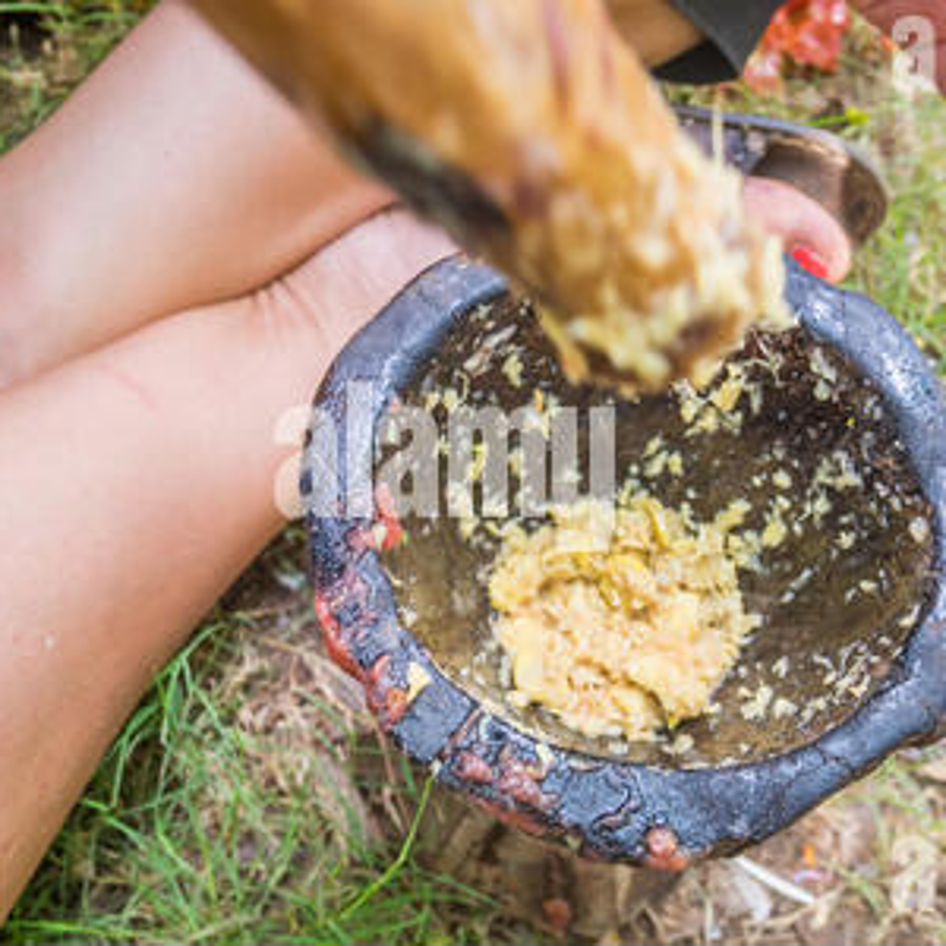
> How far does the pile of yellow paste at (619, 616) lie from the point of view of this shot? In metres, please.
0.651 m
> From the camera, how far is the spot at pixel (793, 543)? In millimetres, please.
656 mm
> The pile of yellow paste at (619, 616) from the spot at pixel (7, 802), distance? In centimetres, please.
23.5 cm
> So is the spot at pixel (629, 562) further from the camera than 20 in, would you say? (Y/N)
Y
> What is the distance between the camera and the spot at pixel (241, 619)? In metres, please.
0.805 m
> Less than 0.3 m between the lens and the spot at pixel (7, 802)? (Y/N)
N
